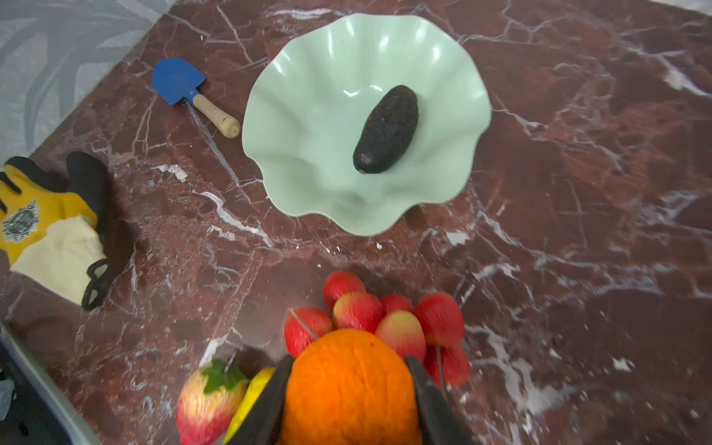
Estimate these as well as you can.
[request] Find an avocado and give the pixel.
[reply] (387, 129)
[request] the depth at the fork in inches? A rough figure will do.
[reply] Not found.
